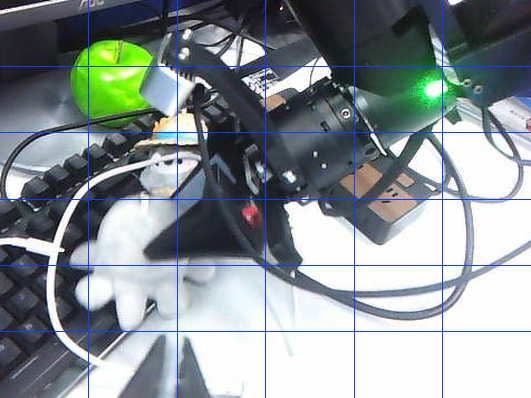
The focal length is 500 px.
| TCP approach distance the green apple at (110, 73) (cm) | 36 |
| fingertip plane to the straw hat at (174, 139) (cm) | 26 |
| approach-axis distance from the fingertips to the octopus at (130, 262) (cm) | 18 |
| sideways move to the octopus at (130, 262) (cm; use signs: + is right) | -5 |
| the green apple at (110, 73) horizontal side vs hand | left |
